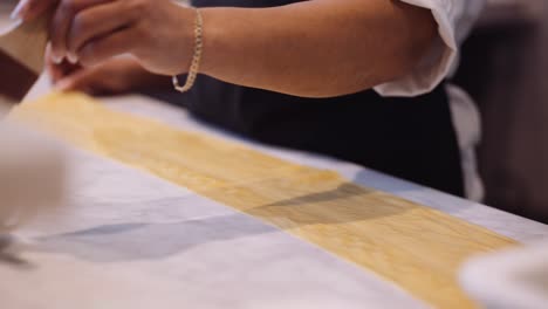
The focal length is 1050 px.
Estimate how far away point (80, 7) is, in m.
0.77
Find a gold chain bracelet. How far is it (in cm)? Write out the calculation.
Pixel: (194, 56)
Endpoints: (185, 91), (199, 11)
Span in the image = √((199 − 185)² + (91 − 11)²) = 81 px
Real span ≈ 6.3 cm
Depth = focal length × real span ÷ span in the image = 1050 × 6.3 ÷ 81 = 81.7 cm
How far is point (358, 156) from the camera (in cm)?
103.4
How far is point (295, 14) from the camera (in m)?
0.84
